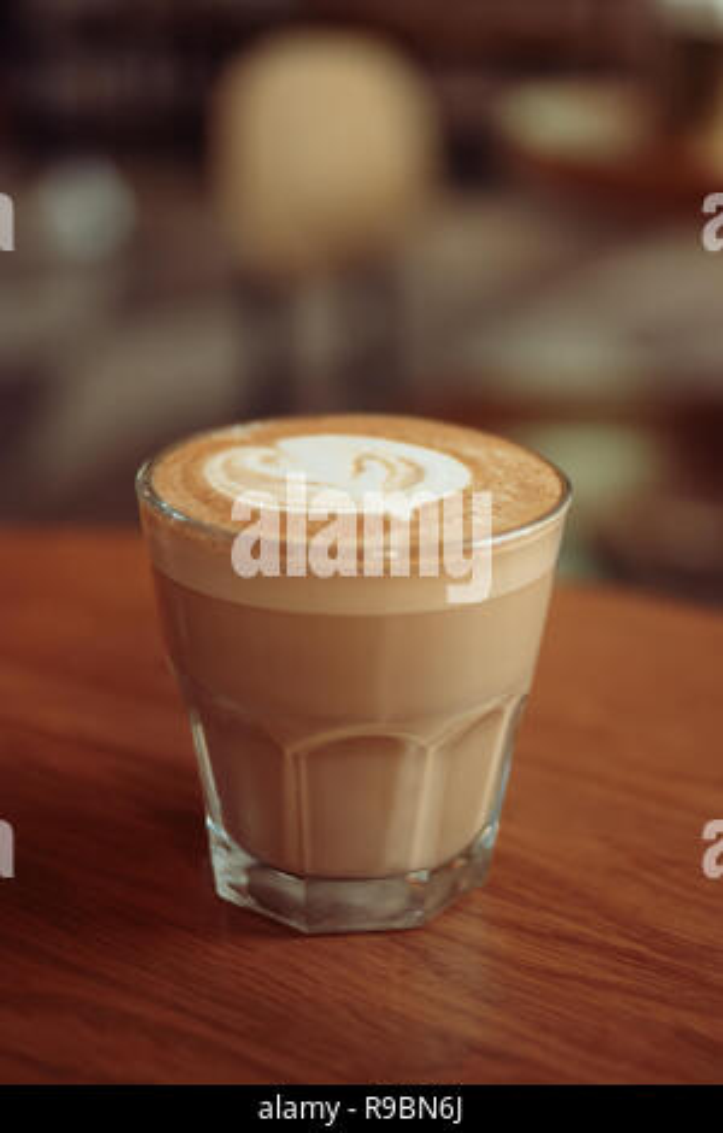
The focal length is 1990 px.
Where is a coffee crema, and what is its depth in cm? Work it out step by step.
Pixel: (348, 468)
Opposite edges: (145, 507), (565, 497)
Size in pixels = sqrt((565 - 145)**2 + (507 - 497)**2) = 420 px
Actual size ~ 8.3 cm
Distance from the camera = focal length * actual size / size in pixels = 1990 * 8.3 / 420 = 39.3 cm
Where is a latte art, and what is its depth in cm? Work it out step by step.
Pixel: (333, 468)
Opposite edges: (206, 468), (468, 471)
Size in pixels = sqrt((468 - 206)**2 + (471 - 468)**2) = 262 px
Actual size ~ 5.3 cm
Distance from the camera = focal length * actual size / size in pixels = 1990 * 5.3 / 262 = 40.3 cm
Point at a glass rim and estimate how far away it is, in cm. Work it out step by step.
Pixel: (232, 533)
Opposite edges: (136, 490), (565, 509)
Size in pixels = sqrt((565 - 136)**2 + (509 - 490)**2) = 429 px
Actual size ~ 8.4 cm
Distance from the camera = focal length * actual size / size in pixels = 1990 * 8.4 / 429 = 39.0 cm
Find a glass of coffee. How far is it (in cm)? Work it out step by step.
Pixel: (350, 652)
Opposite edges: (350, 415), (350, 926)
Size in pixels = 926 - 415 = 511 px
Actual size ~ 9.9 cm
Distance from the camera = focal length * actual size / size in pixels = 1990 * 9.9 / 511 = 38.6 cm
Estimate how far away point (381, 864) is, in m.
0.396
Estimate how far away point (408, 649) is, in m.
0.371
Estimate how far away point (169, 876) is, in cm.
40.2
